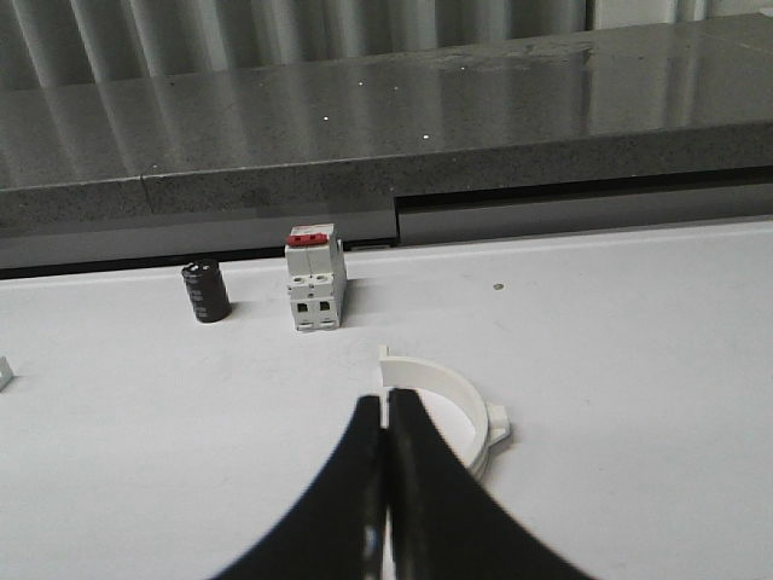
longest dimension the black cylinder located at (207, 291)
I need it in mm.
52

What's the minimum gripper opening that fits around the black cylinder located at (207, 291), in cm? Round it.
3

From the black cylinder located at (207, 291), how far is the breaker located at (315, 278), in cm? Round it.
10

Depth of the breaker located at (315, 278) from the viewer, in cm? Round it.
46

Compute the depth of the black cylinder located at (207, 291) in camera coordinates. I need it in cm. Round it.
49

